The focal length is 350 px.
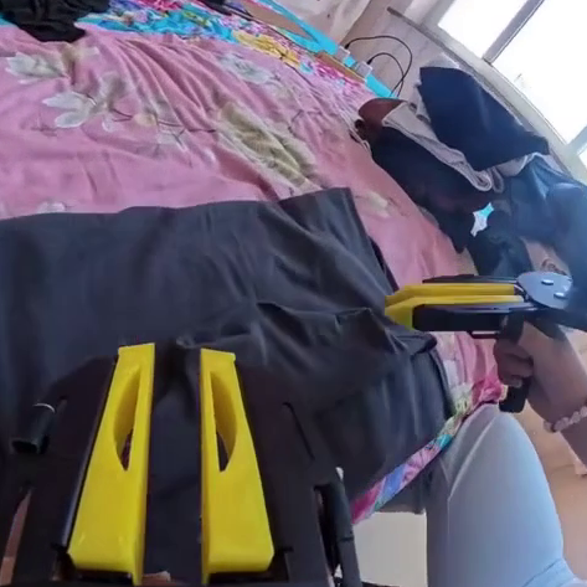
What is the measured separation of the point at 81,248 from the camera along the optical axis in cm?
22.2

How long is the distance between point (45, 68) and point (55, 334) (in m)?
0.44

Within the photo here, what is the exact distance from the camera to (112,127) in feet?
1.17

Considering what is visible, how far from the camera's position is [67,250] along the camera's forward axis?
0.694ft

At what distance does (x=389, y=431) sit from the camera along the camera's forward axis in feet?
1.10

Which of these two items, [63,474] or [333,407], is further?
[333,407]

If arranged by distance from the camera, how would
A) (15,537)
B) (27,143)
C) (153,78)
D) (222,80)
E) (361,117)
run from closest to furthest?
(15,537)
(27,143)
(153,78)
(222,80)
(361,117)

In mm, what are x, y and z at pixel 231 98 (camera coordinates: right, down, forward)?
(-81, -318, 525)

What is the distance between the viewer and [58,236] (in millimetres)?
210

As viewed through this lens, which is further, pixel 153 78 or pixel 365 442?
pixel 153 78

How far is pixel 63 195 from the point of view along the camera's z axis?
0.26 m

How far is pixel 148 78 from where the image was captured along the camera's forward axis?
455mm

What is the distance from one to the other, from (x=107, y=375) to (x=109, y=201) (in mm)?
255

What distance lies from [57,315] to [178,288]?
10.2 cm

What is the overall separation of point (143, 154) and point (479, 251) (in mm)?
656

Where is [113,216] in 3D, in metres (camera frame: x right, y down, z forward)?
(-0.141, -0.067, 0.256)

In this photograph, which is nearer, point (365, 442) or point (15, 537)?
point (15, 537)

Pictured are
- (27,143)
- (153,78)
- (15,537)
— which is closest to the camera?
(15,537)

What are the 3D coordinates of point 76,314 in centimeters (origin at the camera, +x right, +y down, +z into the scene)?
(-14.7, 1.1, 20.6)

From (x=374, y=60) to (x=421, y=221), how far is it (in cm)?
89.0

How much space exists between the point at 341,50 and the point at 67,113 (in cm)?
114.0

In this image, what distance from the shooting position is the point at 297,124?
596 mm

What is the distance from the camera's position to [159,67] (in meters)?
0.49
